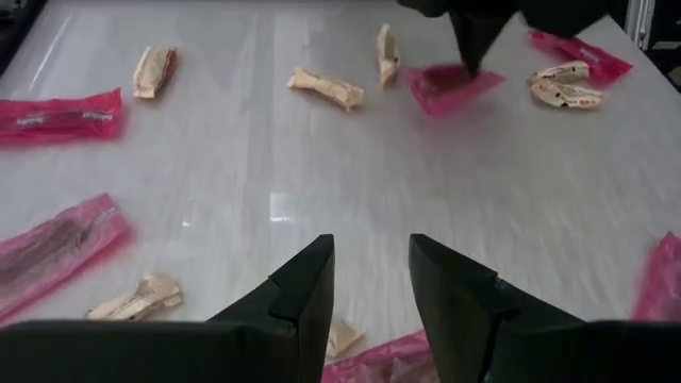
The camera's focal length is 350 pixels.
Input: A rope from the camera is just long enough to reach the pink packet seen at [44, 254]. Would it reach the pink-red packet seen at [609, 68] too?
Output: no
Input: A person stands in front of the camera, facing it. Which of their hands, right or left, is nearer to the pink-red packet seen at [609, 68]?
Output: left
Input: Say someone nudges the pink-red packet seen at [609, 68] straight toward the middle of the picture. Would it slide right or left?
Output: left
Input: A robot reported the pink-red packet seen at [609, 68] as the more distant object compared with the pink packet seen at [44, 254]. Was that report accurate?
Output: yes
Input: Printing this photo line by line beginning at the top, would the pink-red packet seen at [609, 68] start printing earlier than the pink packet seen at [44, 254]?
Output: yes
